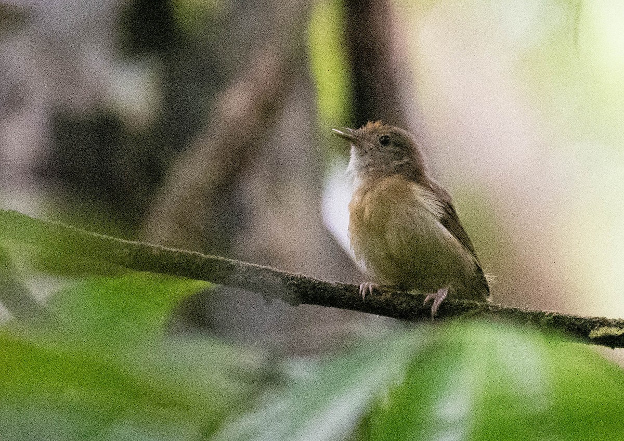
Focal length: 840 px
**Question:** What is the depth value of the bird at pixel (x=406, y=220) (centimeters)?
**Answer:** 36.7 cm

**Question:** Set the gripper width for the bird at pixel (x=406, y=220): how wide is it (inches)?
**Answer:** 1.8 in

